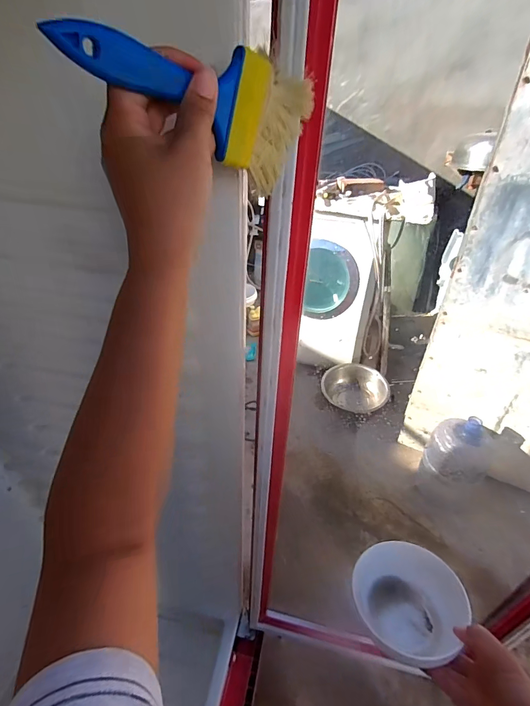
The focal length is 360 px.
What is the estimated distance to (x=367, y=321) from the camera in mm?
2004

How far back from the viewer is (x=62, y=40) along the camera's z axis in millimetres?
181

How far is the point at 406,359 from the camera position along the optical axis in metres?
2.63

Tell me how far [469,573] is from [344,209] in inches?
65.46

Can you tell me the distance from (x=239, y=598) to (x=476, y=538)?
1.22m

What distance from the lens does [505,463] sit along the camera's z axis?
5.123 feet

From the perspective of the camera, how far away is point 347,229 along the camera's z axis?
1856 mm

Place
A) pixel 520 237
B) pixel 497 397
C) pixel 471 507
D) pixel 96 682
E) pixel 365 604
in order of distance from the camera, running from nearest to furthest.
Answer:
1. pixel 96 682
2. pixel 365 604
3. pixel 520 237
4. pixel 497 397
5. pixel 471 507

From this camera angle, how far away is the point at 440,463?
1493mm

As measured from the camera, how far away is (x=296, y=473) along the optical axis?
5.630ft

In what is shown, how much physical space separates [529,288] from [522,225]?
0.21m

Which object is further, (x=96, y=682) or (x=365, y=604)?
(x=365, y=604)

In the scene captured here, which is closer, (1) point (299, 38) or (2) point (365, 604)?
(1) point (299, 38)

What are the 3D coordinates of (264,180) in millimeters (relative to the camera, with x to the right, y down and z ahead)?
(0, -148, 309)

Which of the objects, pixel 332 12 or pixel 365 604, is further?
pixel 365 604

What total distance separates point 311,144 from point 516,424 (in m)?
1.61

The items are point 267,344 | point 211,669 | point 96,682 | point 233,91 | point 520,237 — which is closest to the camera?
point 96,682

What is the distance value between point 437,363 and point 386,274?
66.9 centimetres

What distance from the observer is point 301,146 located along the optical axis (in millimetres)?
299

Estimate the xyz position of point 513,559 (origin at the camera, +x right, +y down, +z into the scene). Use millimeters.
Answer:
(1052, 877, 1534)

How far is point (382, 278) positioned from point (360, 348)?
1.368ft

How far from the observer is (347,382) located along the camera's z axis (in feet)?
6.85

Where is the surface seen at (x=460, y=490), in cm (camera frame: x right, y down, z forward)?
(89.9, 63.2, 166.3)
